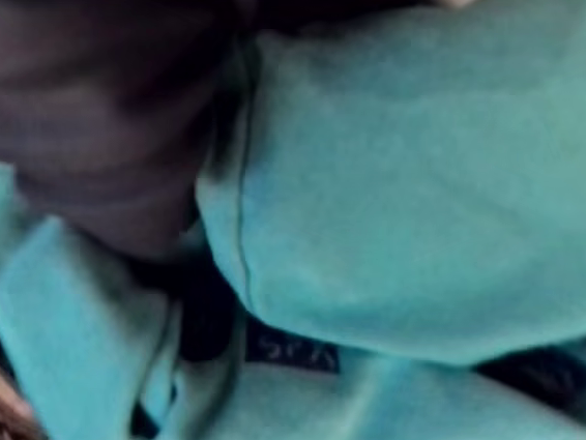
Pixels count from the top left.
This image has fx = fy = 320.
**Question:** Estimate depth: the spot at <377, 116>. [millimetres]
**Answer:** 81

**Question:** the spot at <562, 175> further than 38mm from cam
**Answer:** yes

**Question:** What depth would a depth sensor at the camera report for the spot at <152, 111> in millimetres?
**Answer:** 66

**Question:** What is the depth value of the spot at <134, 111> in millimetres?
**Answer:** 65

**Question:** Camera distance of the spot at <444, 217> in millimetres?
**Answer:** 84

